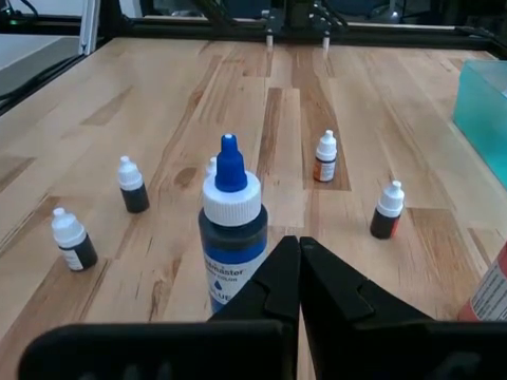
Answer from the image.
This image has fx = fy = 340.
> Which way must you shift to be aligned with the blue-capped bottle: left or right?
Confirmed: left.
> How far ahead of your fingertips is the blue-capped bottle, counting only the way the gripper faces? (Unit: centimetres)
4.7 cm forward.
